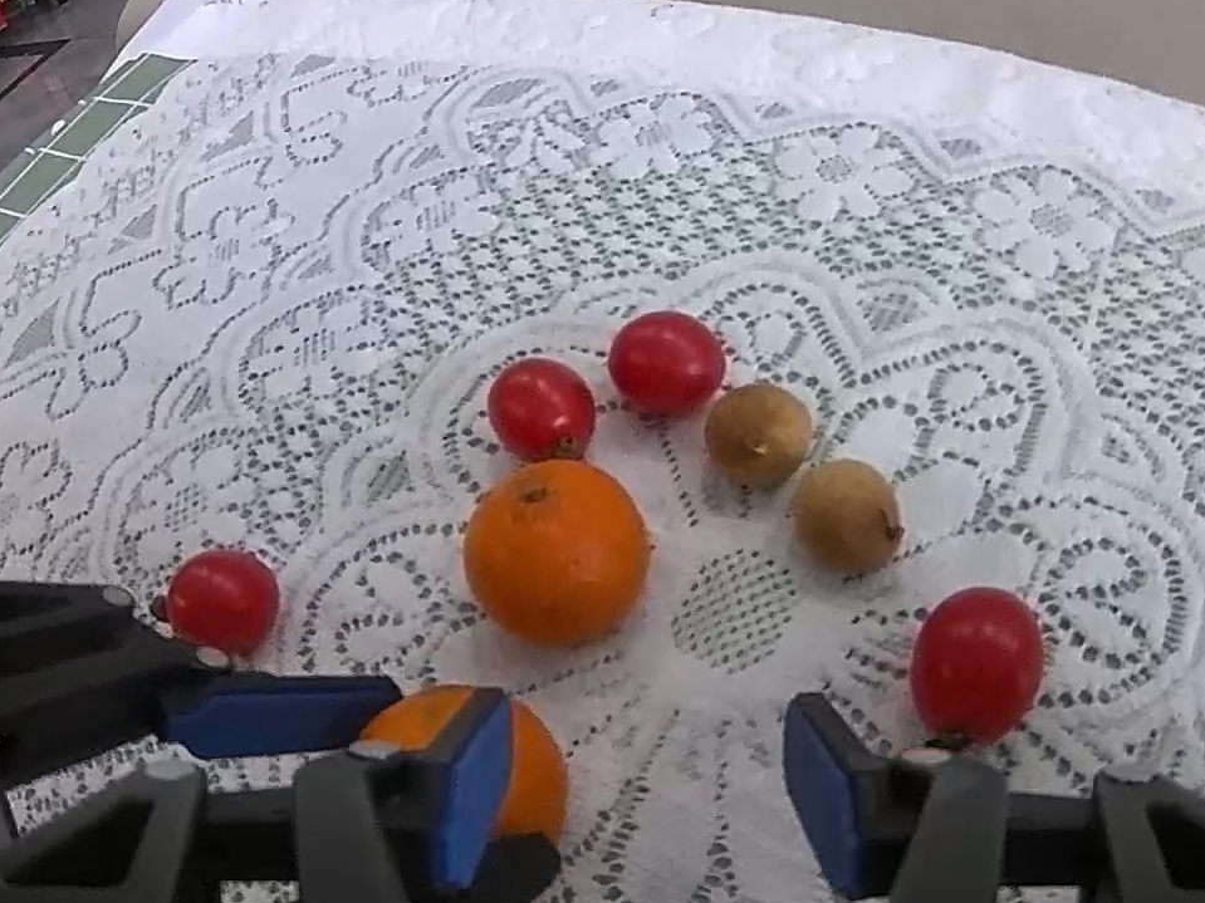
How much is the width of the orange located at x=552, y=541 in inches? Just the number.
1.7
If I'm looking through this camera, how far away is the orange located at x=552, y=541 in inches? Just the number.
8.4
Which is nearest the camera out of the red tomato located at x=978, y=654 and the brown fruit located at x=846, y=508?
red tomato
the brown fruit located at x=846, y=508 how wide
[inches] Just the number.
1.0
